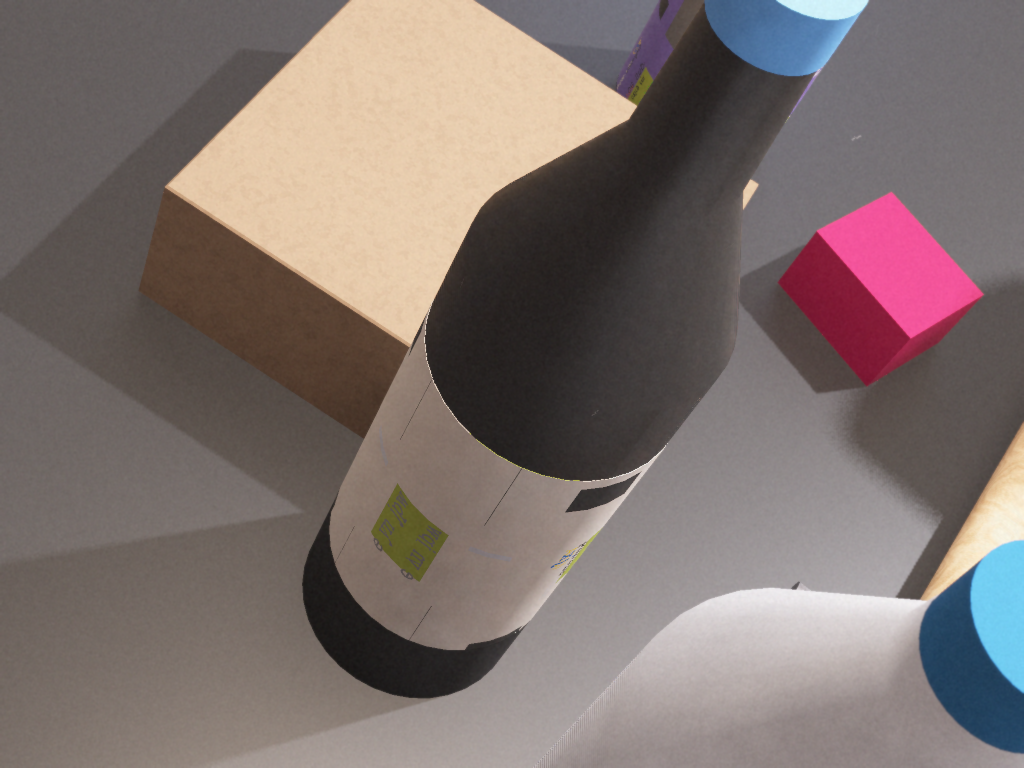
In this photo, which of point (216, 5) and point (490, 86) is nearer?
point (490, 86)

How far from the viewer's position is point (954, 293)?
70.3cm

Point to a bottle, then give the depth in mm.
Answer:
(558,360), 414 mm

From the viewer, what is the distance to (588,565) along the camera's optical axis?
618 mm

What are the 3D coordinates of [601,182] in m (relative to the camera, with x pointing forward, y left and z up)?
(0.398, -0.021, 0.047)

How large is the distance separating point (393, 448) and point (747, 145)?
6.11 inches

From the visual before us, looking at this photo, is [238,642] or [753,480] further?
[753,480]

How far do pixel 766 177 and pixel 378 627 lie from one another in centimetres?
32.1

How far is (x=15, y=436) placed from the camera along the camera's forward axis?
0.571 metres

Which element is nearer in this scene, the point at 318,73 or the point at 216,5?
the point at 318,73

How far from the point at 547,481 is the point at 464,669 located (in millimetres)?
126

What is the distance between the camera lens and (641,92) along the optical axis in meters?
0.728

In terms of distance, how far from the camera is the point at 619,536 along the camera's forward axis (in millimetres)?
629

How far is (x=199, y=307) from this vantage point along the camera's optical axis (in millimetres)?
607

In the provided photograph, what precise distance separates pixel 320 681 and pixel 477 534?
114 millimetres

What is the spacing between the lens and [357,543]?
1.705 feet

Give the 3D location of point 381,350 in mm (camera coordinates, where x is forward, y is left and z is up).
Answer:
(575, 44, 11)

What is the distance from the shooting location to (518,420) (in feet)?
1.418
